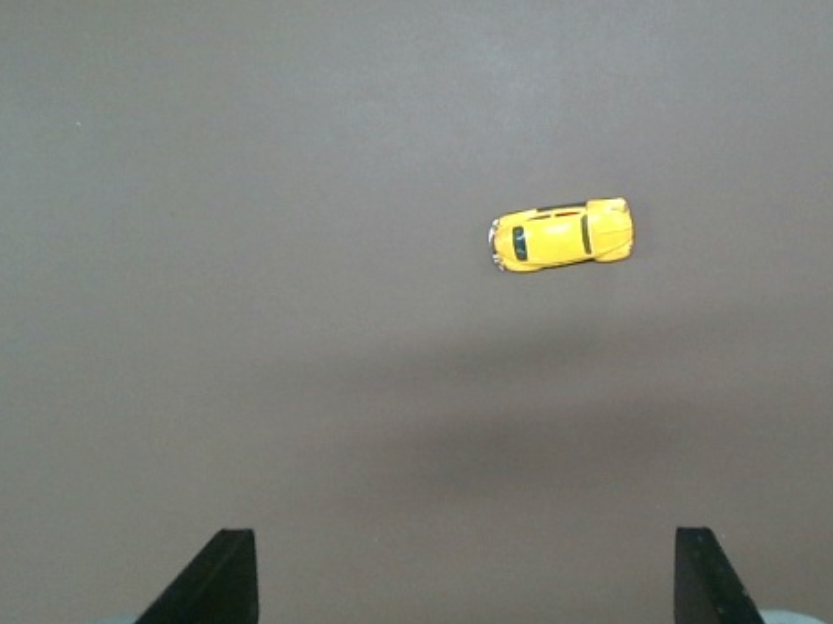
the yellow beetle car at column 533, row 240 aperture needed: 4.3 centimetres
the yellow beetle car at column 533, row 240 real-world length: 10.8 centimetres
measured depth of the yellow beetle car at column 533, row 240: 53.1 centimetres
